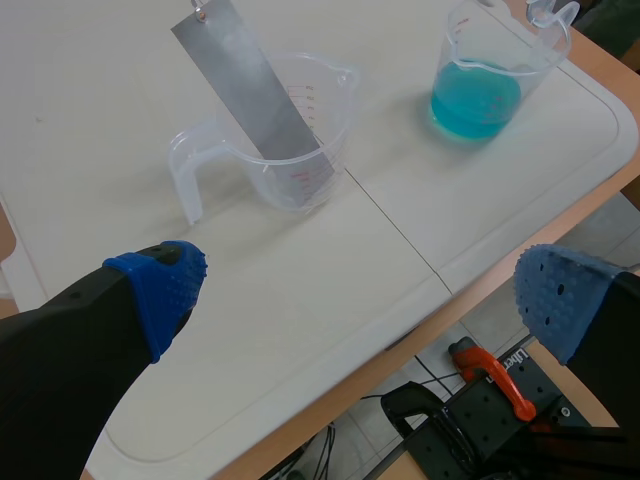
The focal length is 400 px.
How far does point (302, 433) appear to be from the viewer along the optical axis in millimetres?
465

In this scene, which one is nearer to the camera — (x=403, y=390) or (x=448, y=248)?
(x=448, y=248)

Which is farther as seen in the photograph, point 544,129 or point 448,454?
point 448,454

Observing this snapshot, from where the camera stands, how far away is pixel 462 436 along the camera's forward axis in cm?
43.1

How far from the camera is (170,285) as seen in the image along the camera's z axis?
9.7 cm

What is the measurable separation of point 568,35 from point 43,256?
43.7cm

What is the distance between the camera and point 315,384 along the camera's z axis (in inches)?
10.71

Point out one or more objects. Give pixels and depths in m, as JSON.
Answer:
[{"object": "plate", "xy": [256, 94], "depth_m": 0.273}, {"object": "orange lever", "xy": [503, 381], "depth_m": 0.459}]

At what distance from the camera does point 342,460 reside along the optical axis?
3.443 ft

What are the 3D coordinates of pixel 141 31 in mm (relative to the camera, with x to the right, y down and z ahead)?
(-193, -229, 412)

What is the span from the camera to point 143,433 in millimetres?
256

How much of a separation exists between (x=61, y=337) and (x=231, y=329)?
22.5 cm

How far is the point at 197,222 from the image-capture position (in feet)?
1.057

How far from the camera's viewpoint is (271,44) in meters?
0.407

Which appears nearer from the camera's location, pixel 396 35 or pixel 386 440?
pixel 396 35

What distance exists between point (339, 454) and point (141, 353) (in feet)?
3.635

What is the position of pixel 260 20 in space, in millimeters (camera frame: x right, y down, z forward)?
(-68, -246, 422)

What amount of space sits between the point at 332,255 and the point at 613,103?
318 mm
